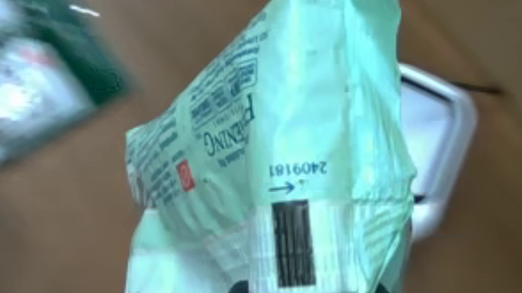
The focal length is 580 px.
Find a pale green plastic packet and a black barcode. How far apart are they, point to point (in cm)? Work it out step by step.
Pale green plastic packet: at (270, 169), depth ≈ 7.8 cm
Black barcode: at (290, 212), depth ≈ 7.7 cm
Difference in the image plane ≈ 0.6 cm
Depth difference = 7.8 − 7.7 = 0.1 cm
Total distance = √(difference in the image plane² + depth difference²) = √(0.6² + 0.1²) = 0.6 cm
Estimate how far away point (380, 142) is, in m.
0.086
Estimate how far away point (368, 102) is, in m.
0.085
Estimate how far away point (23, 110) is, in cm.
40.2
